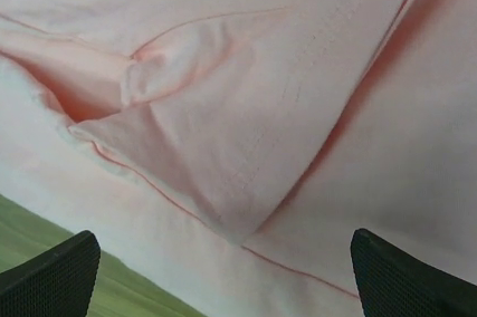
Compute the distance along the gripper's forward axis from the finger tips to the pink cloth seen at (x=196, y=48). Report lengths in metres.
0.089
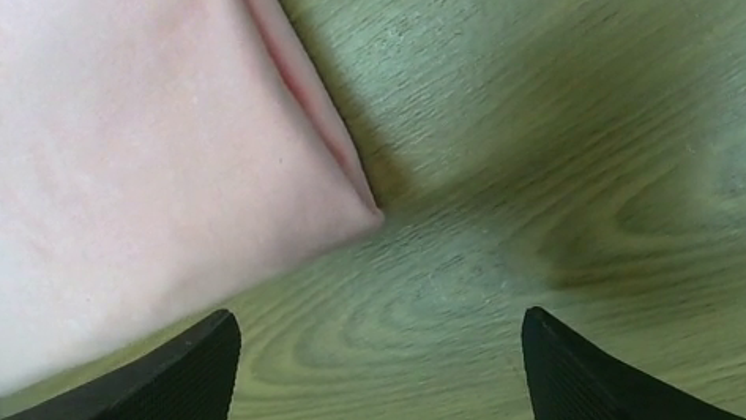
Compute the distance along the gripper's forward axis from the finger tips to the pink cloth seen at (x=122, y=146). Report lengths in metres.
0.049
